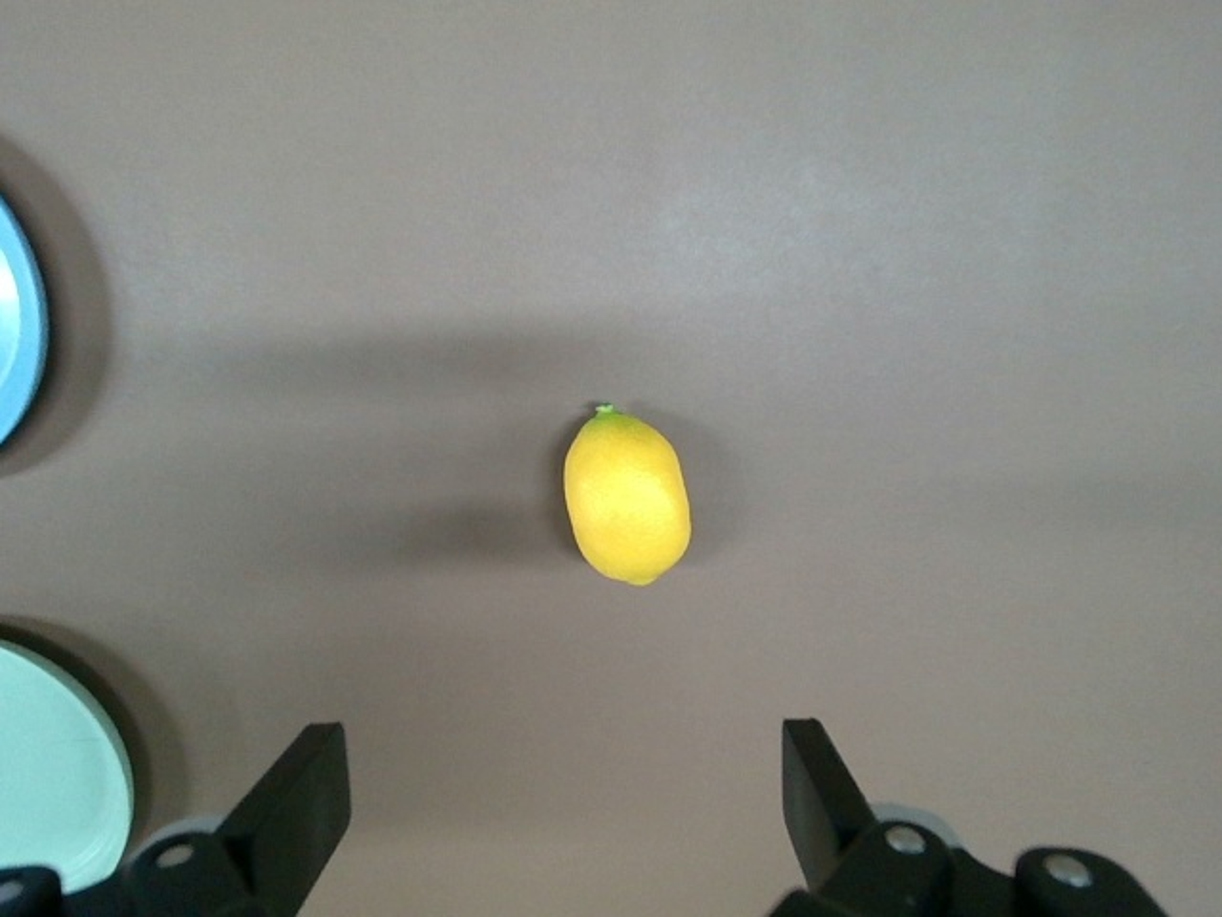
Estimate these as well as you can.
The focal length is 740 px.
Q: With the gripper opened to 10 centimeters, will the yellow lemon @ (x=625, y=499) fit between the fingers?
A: yes
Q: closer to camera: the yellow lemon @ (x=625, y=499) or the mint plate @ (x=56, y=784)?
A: The closer one is the yellow lemon.
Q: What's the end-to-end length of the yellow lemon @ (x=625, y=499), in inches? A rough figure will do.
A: About 4 inches.
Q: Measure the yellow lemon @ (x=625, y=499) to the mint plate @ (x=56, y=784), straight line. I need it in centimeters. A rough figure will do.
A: Estimated: 39 centimeters.
